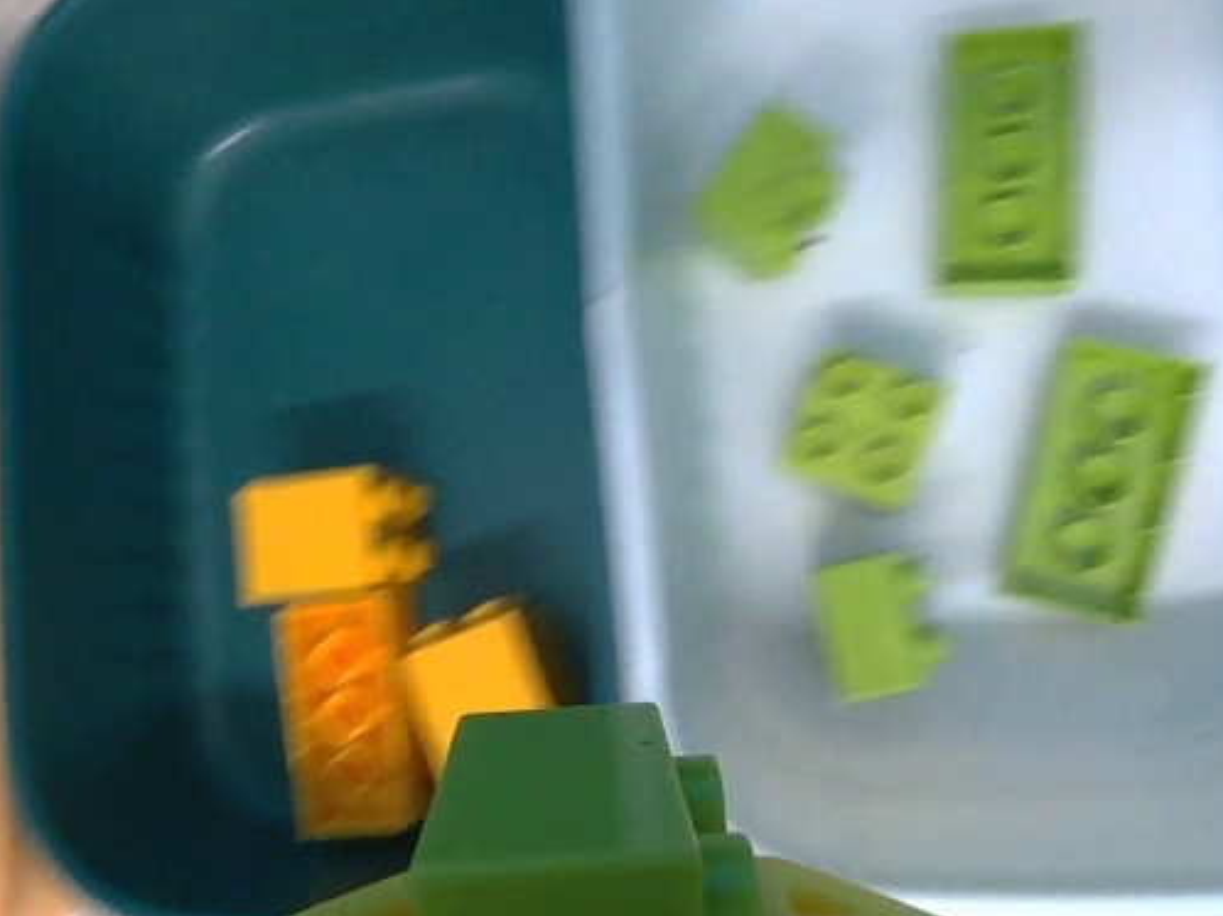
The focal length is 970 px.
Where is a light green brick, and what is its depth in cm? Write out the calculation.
Position in the image: (865, 428)
Edges: (842, 491), (886, 363)
Size in the image = sqrt((886 - 842)^2 + (491 - 363)^2) = 135 px
True size ≈ 3.2 cm
Depth = focal length * true size / size in the image = 970 * 3.2 / 135 = 23.0 cm
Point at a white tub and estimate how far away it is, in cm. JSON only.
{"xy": [1170, 767], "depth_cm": 23.0}
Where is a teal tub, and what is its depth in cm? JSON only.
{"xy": [286, 232], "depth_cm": 29.6}
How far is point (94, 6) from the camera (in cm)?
24.1
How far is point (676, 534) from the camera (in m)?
0.229
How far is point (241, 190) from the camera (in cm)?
29.9
